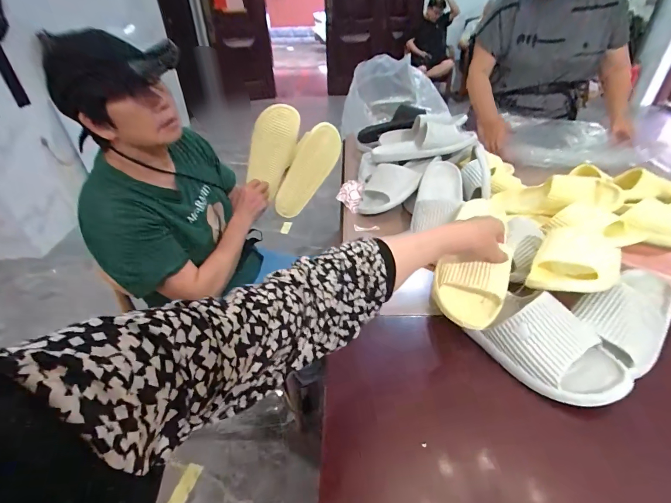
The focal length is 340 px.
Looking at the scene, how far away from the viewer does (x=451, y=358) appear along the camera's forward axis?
0.573 metres

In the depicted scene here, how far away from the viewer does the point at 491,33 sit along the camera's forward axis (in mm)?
1251

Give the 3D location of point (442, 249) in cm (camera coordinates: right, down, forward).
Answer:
(14.4, -0.3, 46.4)

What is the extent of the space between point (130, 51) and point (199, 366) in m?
0.587

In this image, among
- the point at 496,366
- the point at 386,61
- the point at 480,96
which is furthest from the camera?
the point at 386,61

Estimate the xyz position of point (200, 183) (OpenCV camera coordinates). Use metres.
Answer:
(-0.326, -0.164, 0.829)

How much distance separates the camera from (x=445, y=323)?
0.581 meters

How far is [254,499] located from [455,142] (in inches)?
47.00

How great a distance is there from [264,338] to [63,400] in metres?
0.136

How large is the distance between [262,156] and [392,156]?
35.0 cm

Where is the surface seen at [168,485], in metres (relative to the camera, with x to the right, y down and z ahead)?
(-0.523, 0.732, 1.069)

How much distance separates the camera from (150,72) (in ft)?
1.938

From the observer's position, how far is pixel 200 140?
0.869m

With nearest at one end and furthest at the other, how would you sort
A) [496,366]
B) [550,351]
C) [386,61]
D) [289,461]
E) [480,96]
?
[550,351], [496,366], [289,461], [480,96], [386,61]

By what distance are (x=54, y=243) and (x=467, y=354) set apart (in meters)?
2.334

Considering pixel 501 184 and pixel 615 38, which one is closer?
pixel 501 184

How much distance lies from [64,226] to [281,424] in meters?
1.780

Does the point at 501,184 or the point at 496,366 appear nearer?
the point at 496,366

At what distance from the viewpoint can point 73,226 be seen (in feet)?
6.626

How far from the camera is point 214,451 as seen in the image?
1.147m

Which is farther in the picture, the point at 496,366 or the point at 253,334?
the point at 496,366

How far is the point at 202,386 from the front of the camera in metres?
0.235

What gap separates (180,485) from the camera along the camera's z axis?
1071 mm
